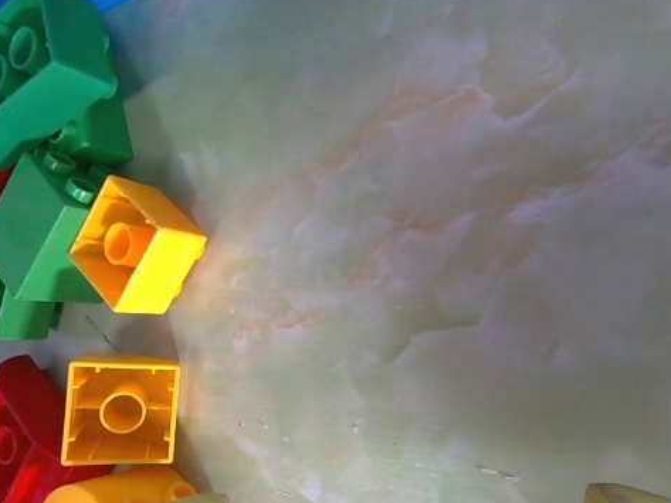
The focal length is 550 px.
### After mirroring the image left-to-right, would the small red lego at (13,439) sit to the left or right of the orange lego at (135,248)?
right

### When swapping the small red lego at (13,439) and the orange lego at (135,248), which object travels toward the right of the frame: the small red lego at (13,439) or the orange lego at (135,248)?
the small red lego

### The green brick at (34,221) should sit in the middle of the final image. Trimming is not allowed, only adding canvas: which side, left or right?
left

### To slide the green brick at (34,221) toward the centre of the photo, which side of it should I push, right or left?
left

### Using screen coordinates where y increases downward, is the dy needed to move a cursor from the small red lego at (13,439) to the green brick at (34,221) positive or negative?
negative

